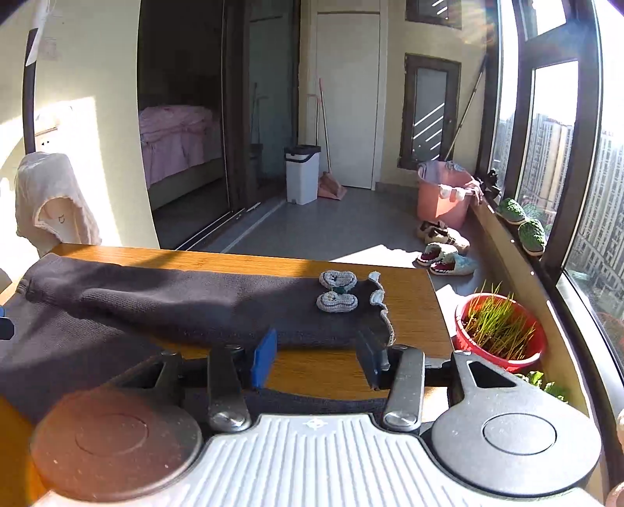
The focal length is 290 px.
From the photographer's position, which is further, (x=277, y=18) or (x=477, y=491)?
(x=277, y=18)

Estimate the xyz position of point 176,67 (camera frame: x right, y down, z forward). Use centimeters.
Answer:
(-83.8, -118.8, 130.9)

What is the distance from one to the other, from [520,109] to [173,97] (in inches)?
81.29

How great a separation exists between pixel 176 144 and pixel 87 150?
1.218 metres

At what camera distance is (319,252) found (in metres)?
1.458

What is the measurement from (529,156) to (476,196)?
1.488 ft

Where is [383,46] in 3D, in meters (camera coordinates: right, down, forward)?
(0.517, -1.652, 1.707)

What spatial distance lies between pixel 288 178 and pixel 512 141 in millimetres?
1461

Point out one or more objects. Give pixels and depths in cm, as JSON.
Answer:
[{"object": "white bin", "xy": [302, 174], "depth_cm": 186.2}, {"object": "pink bucket", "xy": [444, 195], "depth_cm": 155.5}, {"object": "cuff", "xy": [374, 312], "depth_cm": 23.7}]

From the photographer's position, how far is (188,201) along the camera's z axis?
185.6 cm

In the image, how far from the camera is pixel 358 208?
1.950 m

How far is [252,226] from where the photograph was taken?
5.373 ft

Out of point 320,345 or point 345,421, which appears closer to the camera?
point 345,421

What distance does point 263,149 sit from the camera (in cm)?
202.8

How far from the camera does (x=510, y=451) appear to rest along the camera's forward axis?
0.039m

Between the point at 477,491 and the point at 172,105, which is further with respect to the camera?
the point at 172,105

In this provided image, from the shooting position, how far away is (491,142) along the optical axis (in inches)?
69.22

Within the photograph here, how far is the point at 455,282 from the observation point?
1222 millimetres
